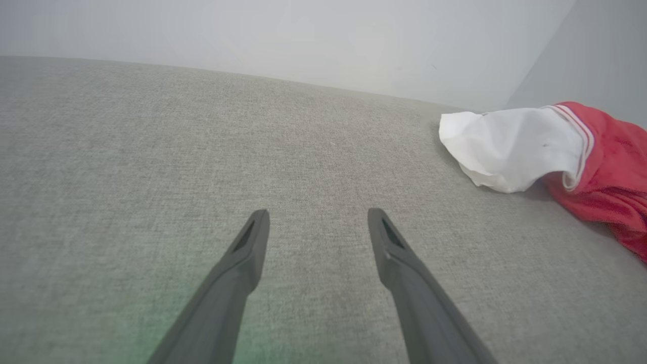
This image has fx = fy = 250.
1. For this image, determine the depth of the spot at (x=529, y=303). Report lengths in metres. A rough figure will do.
approx. 0.13 metres
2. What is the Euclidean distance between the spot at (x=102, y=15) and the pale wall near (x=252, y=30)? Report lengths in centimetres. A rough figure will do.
approx. 21 centimetres
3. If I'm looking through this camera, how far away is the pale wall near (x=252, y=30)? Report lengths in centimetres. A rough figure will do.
approx. 40 centimetres
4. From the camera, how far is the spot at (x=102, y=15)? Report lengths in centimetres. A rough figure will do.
approx. 34 centimetres
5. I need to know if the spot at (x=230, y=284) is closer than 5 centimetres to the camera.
no
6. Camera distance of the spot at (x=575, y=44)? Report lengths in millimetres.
approx. 597 millimetres
